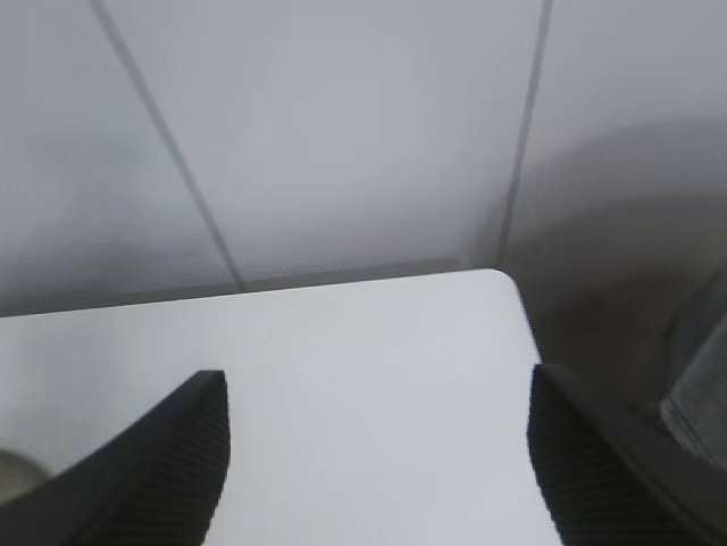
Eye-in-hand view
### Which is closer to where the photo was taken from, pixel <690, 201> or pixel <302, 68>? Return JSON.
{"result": "pixel <302, 68>"}

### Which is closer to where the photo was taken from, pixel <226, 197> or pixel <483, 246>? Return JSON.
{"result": "pixel <226, 197>"}

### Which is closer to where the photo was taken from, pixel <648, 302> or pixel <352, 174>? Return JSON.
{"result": "pixel <352, 174>"}

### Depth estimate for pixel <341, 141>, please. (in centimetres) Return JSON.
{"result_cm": 55.7}

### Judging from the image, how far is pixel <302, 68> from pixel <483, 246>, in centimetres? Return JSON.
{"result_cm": 33.5}

